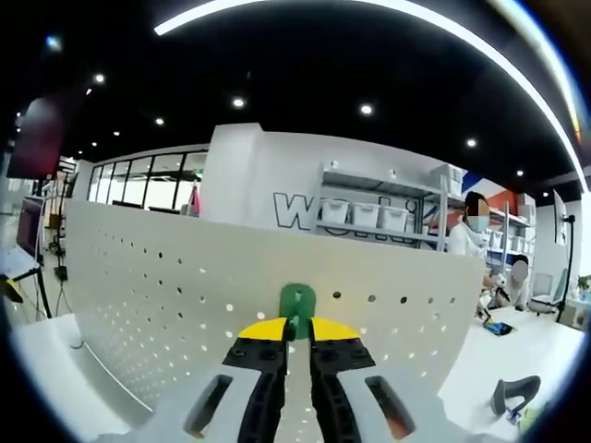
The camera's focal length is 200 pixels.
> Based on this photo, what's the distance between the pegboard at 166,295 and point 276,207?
Approximately 2512 millimetres
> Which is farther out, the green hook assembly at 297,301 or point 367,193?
Point 367,193
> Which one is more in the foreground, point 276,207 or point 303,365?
Point 303,365
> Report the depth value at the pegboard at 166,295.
Approximately 144 millimetres
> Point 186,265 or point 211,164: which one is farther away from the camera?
Point 211,164
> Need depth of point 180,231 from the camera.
Approximately 143 millimetres
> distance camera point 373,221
Approximately 1954 millimetres
